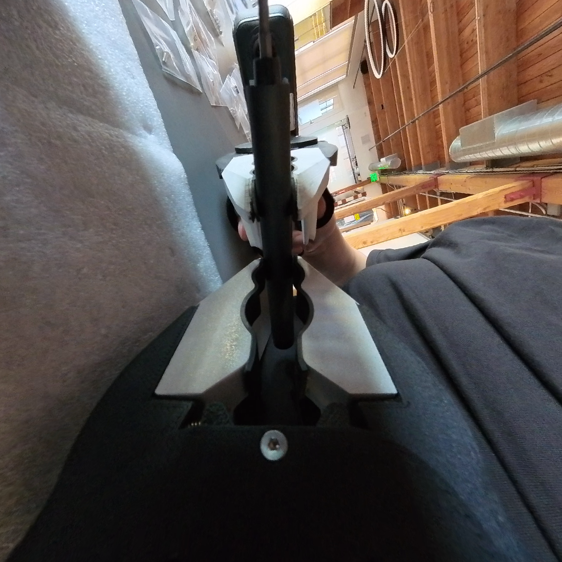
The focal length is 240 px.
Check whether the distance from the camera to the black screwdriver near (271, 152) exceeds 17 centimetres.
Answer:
no
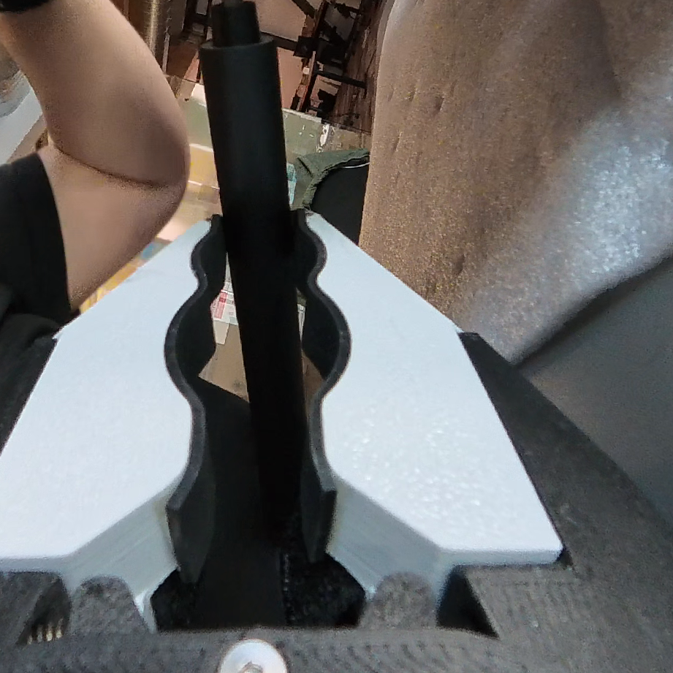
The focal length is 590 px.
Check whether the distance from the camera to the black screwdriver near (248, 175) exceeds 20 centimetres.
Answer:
no
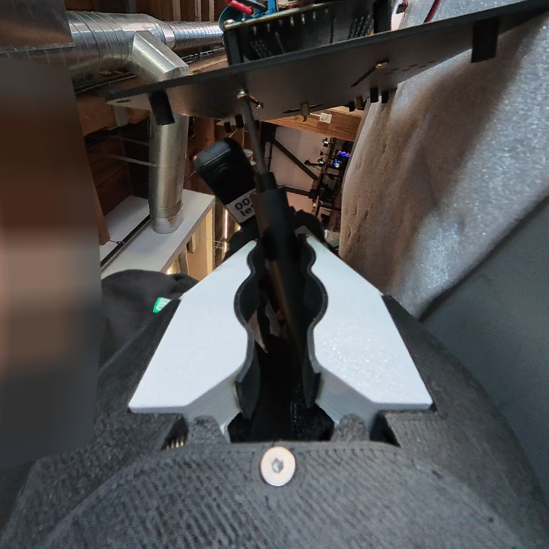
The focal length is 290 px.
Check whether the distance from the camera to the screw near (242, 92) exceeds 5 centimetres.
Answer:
yes
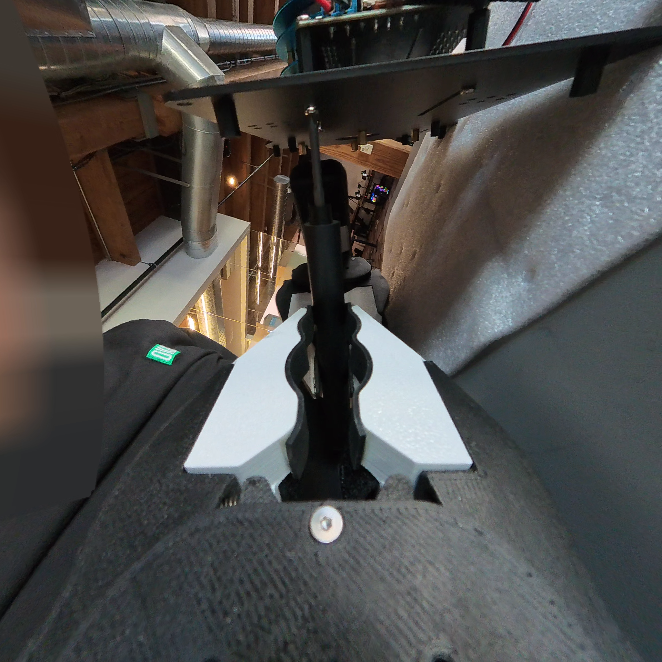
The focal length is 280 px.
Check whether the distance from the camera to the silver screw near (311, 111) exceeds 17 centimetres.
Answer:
no
